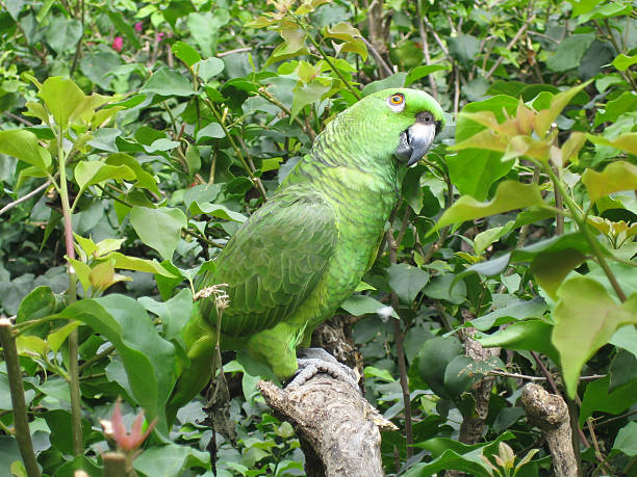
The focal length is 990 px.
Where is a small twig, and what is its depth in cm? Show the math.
Location: (401, 346)
Edges: (407, 207), (409, 456)
Size in pixels = sqrt((409 - 407)^2 + (456 - 207)^2) = 249 px
Physical size ≈ 27.3 cm
Distance from the camera = focal length * physical size / size in pixels = 990 * 27.3 / 249 = 108.5 cm
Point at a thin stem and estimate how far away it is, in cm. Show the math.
Location: (73, 292)
Edges: (60, 127), (79, 454)
Size in pixels = sqrt((79 - 60)^2 + (454 - 127)^2) = 328 px
Physical size ≈ 24.4 cm
Distance from the camera = focal length * physical size / size in pixels = 990 * 24.4 / 328 = 73.6 cm
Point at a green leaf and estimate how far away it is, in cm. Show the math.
Location: (133, 348)
Edges: (98, 298), (167, 430)
Size in pixels = sqrt((167 - 98)^2 + (430 - 298)^2) = 149 px
Physical size ≈ 10.2 cm
Distance from the camera = focal length * physical size / size in pixels = 990 * 10.2 / 149 = 67.8 cm
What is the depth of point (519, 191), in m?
0.615
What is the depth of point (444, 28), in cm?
139.9
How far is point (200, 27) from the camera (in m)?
1.175
